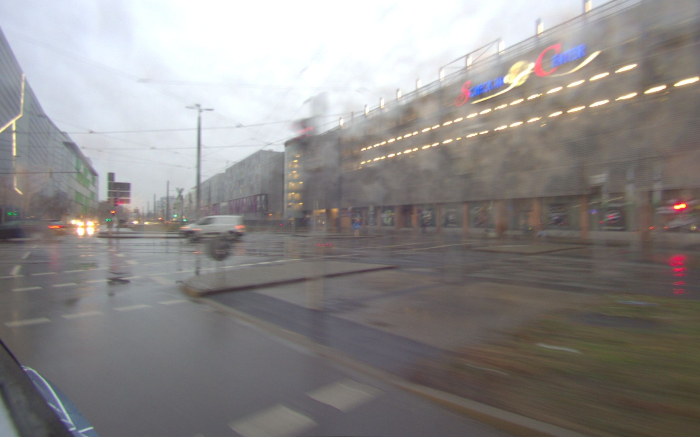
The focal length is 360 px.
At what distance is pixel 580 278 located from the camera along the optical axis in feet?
31.3

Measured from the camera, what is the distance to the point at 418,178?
61.2m

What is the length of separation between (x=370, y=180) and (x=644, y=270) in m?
62.5

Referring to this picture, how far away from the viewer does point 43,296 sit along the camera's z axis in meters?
7.36

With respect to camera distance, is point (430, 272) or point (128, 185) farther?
point (128, 185)

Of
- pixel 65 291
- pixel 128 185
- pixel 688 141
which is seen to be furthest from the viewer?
pixel 128 185

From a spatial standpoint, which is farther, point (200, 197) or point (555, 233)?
point (555, 233)

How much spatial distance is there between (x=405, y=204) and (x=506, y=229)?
19.2 m

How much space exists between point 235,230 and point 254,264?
15.4 m

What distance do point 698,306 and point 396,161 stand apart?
60.0 m

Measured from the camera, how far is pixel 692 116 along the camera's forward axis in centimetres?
3109

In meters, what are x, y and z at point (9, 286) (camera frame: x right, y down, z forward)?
(-7.81, 1.56, 8.47)

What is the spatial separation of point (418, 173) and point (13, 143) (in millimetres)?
65094

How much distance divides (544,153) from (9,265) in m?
46.3

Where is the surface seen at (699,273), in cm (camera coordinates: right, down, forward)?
(1046, 160, 1072)

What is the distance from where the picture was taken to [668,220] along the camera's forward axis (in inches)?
1286

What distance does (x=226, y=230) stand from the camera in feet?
87.0

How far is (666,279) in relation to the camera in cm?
940

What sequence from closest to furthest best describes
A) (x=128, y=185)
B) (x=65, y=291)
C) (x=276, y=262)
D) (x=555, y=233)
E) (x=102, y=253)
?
(x=65, y=291)
(x=276, y=262)
(x=102, y=253)
(x=128, y=185)
(x=555, y=233)

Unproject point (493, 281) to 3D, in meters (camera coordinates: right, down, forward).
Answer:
(3.40, 1.44, 8.34)

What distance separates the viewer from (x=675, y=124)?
3197 centimetres

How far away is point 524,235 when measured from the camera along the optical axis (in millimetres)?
41871

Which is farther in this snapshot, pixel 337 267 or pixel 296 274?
pixel 337 267
